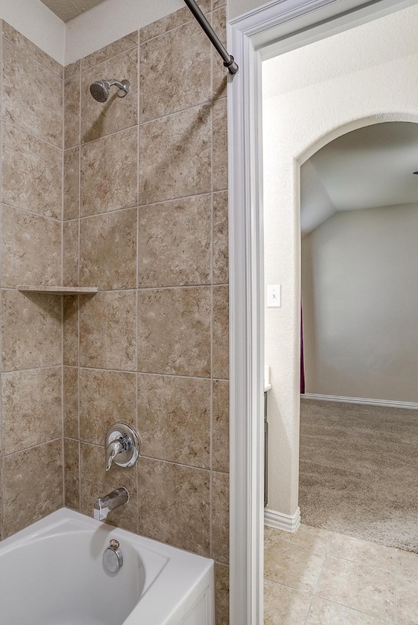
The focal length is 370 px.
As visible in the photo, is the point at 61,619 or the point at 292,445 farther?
the point at 292,445

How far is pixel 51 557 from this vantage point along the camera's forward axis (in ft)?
4.59

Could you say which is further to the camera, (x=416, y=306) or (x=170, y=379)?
(x=416, y=306)

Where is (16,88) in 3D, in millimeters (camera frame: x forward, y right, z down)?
(1456, -750, -873)

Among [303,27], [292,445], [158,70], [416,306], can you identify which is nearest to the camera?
[303,27]

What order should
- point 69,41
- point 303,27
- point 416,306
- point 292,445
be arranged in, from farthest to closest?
point 416,306 → point 292,445 → point 69,41 → point 303,27

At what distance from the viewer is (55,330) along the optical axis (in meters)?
1.60

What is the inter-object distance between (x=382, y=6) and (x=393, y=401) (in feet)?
15.9

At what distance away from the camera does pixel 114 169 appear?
4.94 ft

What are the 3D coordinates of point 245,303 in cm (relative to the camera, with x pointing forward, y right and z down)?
(120, 12, -3)

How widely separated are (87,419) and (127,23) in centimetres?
162

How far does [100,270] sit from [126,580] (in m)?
1.16

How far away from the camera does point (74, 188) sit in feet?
5.31

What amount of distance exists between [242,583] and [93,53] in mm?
2114

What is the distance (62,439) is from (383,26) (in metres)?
2.36

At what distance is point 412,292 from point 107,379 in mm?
4572

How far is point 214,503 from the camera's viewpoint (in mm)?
1264

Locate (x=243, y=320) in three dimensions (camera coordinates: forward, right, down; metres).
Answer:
(1.21, 0.11, 0.03)

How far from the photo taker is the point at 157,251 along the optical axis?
4.54 feet

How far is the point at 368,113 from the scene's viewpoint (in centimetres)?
194

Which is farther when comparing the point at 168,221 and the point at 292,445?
the point at 292,445

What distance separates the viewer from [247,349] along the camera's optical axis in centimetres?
120

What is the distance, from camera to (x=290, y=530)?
2.08 meters
